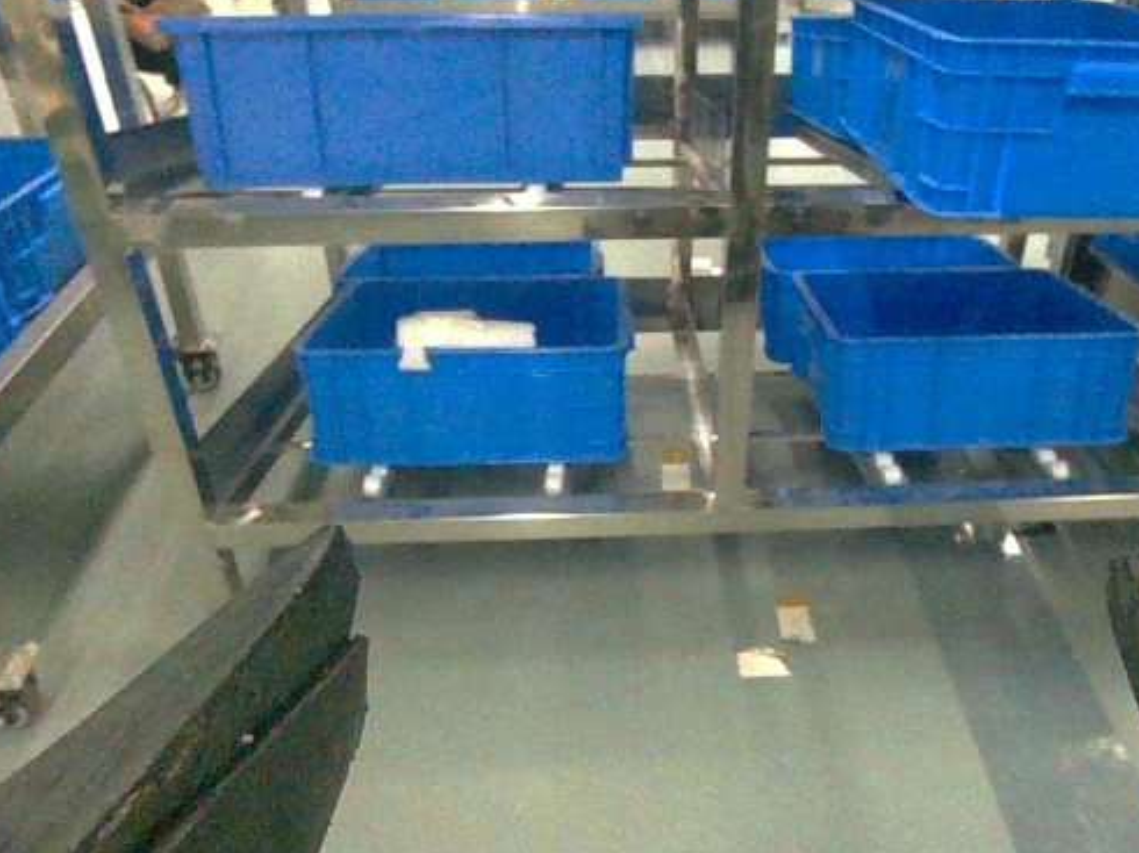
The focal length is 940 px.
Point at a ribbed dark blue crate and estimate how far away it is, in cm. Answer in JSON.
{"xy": [491, 405], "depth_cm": 121.9}
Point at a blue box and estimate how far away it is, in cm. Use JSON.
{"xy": [301, 98], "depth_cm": 95.5}
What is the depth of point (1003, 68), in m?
0.820
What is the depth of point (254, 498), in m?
1.311
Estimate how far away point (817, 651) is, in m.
1.335
